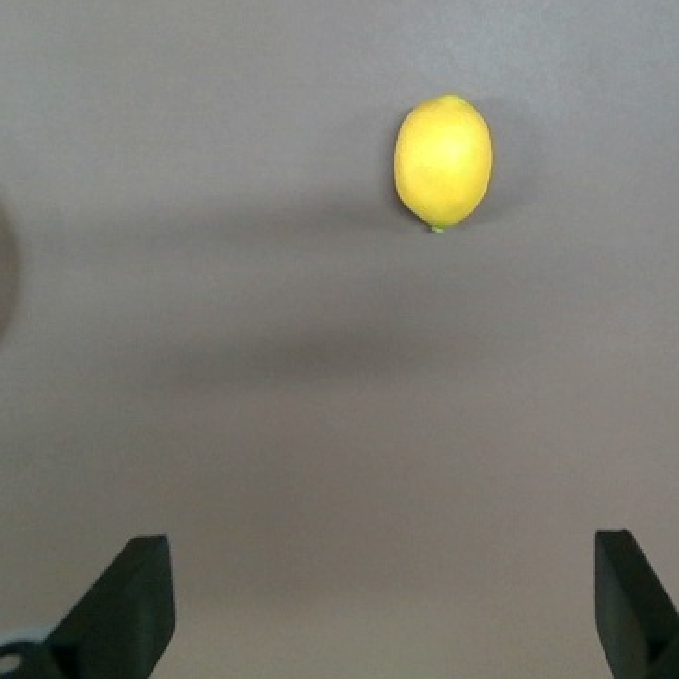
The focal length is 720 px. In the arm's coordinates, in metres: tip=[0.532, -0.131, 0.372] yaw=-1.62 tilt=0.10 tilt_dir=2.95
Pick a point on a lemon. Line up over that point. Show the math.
Lemon: pixel (441, 147)
Spot straight below the gripper: (419, 253)
Error right in the picture ≈ 0.016 m
Error up in the picture ≈ 0.077 m
Picture right, in the arm's axes = (cos(yaw), sin(yaw)) = (cos(-1.62), sin(-1.62)) = (-0.049, -0.999)
Picture up, in the arm's axes = (-sin(yaw), cos(yaw)) = (0.999, -0.049)
Move = error right × picture right + error up × picture up = 0.016 × (-0.049, -0.999) + 0.077 × (0.999, -0.049) = (0.076, -0.020) m
Target = tip + move = (0.532, -0.131) + (0.076, -0.020) = (0.608, -0.151) m
Length of the move = √(0.076² + (-0.020)²) = 0.079 m
Lined up to begin with (within 0.02 m)? 0.079 ≥ 0.02, so no
